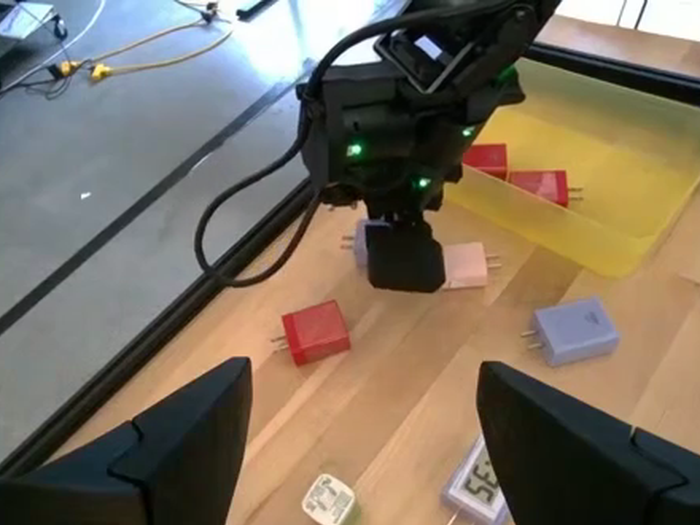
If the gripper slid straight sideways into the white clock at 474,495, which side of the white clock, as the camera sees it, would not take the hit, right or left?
Right.
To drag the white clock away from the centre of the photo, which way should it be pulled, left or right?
Right.
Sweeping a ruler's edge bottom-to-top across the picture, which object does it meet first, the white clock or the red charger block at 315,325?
The white clock.
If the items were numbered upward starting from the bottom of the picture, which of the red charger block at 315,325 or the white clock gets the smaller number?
The white clock.
